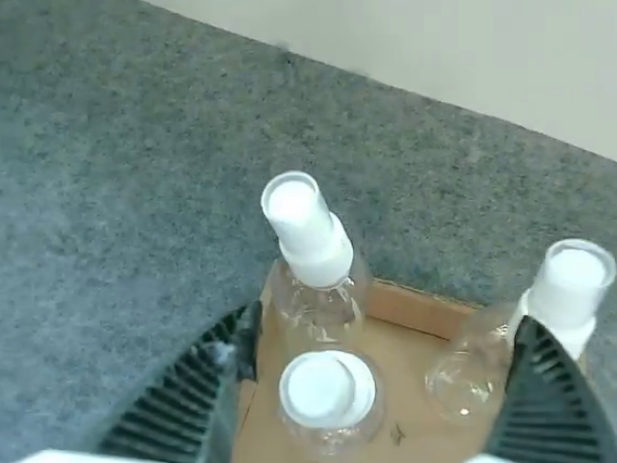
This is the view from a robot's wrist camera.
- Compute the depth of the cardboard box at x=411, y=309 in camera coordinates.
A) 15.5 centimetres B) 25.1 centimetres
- B) 25.1 centimetres
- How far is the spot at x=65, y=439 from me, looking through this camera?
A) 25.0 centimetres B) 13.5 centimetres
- A) 25.0 centimetres
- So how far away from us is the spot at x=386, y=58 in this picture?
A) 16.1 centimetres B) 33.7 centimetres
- B) 33.7 centimetres
